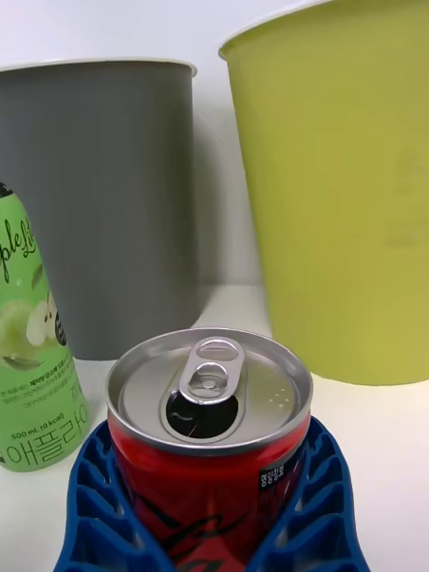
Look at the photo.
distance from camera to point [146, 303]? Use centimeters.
32.8 centimeters.

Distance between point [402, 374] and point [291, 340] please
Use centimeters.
8.2 centimeters.

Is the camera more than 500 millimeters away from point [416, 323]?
No.

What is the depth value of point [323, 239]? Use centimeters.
23.7 centimeters.

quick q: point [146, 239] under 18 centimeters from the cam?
No.

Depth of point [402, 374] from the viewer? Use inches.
10.4 inches.

